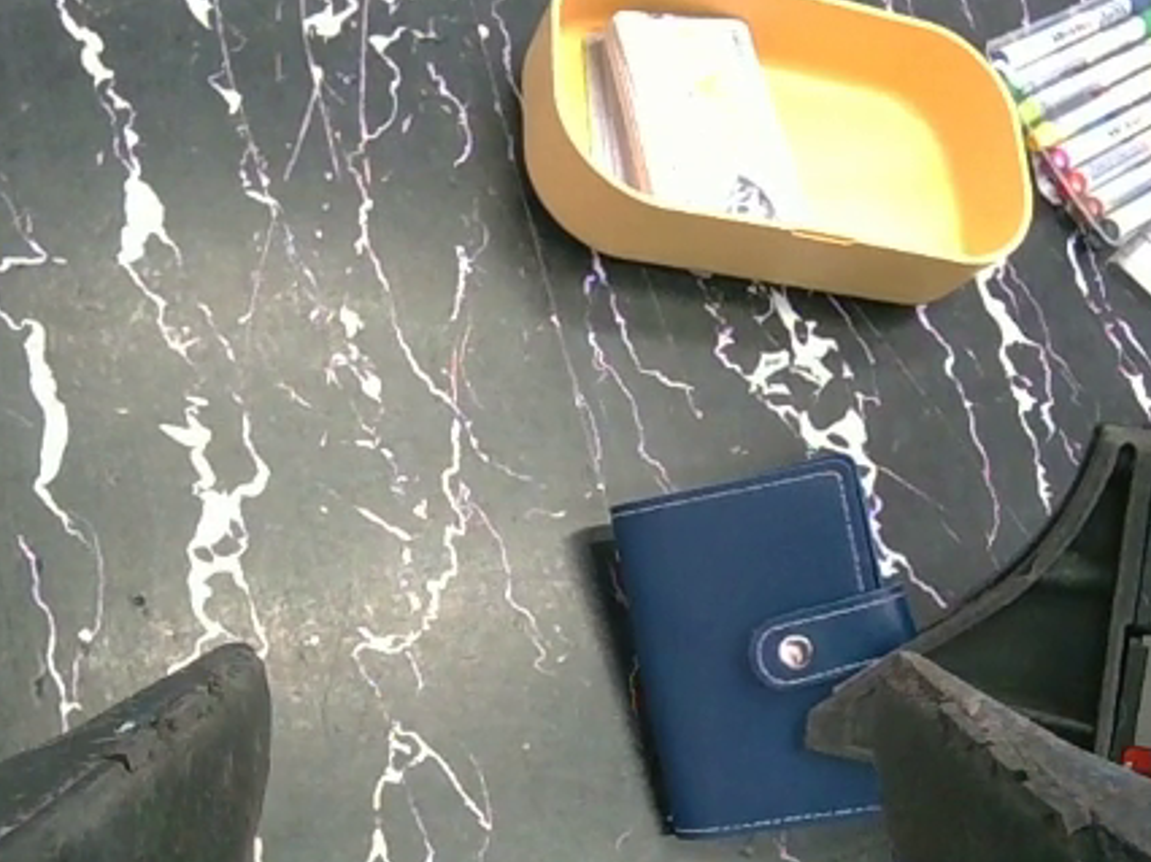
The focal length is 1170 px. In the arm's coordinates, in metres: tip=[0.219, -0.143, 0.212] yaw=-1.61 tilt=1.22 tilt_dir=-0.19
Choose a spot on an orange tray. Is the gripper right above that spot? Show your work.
Orange tray: at (882, 85)
Where the gripper would land: (308, 801)
Gap right in the picture ≈ 0.200 m
Gap up in the picture ≈ 0.281 m
Picture right, in the arm's axes = (cos(yaw), sin(yaw)) = (cos(-1.61), sin(-1.61)) = (-0.039, -0.999)
Picture up, in the arm's axes = (-sin(yaw), cos(yaw)) = (0.999, -0.039)
Move = gap right × picture right + gap up × picture up = 0.200 × (-0.039, -0.999) + 0.281 × (0.999, -0.039) = (0.273, -0.211) m
Goal = tip + move = (0.219, -0.143) + (0.273, -0.211) = (0.492, -0.354) m
Length of the move = √(0.273² + (-0.211)²) = 0.345 m
Lined up (within 0.02 m)? 0.345 ≥ 0.02, so no
